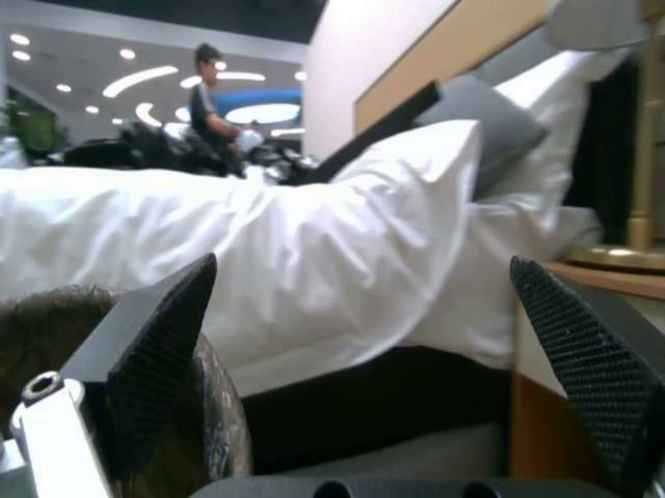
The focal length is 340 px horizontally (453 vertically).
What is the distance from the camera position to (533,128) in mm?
616

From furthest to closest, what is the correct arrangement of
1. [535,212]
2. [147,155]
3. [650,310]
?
[147,155] → [535,212] → [650,310]

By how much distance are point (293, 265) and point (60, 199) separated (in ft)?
0.992

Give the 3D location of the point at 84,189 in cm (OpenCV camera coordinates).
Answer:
(-32.6, -5.8, 43.8)

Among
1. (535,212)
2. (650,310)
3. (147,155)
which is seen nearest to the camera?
(650,310)

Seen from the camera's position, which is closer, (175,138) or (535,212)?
(535,212)

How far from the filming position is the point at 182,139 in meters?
1.101

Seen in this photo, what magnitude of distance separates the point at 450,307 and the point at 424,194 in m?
0.187

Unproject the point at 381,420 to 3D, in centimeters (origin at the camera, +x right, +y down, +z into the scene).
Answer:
(8.1, 21.5, 56.1)

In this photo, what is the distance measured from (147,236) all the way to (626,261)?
68.6 centimetres

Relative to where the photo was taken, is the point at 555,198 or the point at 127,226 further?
the point at 555,198

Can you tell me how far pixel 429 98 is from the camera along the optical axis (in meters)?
0.615

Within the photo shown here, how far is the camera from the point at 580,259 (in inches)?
22.70

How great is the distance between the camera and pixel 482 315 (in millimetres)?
609

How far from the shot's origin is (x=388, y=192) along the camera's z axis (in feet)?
1.567

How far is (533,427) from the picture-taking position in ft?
2.108

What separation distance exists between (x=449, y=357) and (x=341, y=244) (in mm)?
276

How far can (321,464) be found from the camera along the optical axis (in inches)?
21.14

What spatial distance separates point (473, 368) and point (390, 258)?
0.903 feet

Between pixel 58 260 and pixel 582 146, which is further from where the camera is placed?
pixel 582 146

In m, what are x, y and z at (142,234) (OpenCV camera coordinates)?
(-0.247, -0.014, 0.436)

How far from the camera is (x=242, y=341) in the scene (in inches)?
17.58

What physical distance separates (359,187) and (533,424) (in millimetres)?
496
